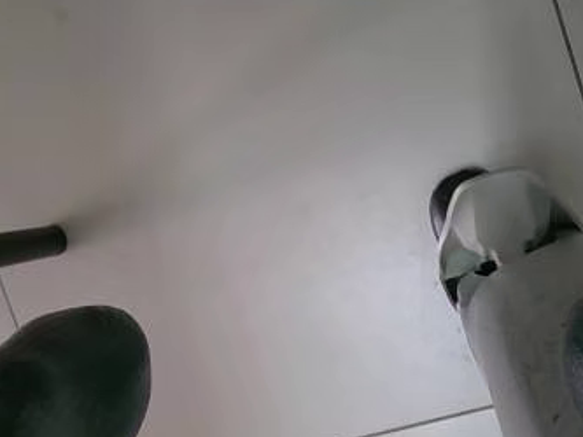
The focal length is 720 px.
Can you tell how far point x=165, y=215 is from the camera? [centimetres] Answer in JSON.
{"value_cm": 62.7}
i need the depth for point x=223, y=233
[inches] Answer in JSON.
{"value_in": 24.3}
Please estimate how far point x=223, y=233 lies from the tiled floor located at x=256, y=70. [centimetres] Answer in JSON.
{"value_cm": 14.0}
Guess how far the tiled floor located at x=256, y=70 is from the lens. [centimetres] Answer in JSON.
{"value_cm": 59.7}
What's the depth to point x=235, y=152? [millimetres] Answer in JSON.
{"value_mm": 608}
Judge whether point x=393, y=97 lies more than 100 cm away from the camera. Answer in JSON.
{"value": false}
